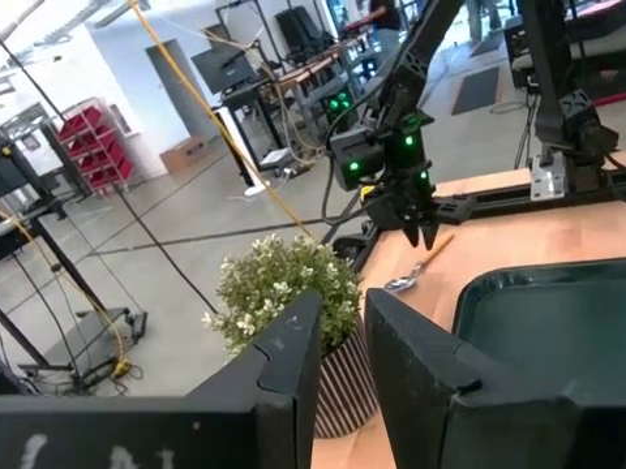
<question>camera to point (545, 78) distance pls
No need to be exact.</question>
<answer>About 62 centimeters</answer>
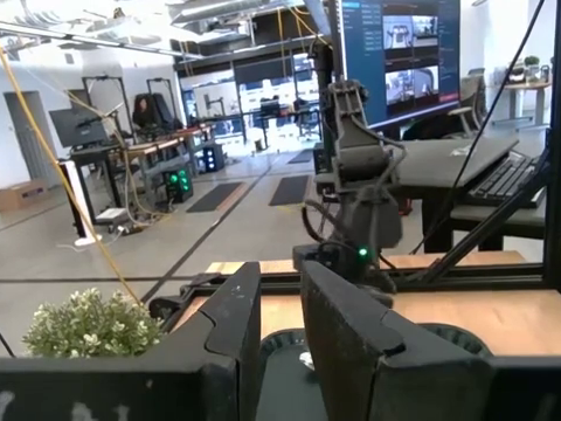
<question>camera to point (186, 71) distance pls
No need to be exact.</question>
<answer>About 625 centimeters</answer>
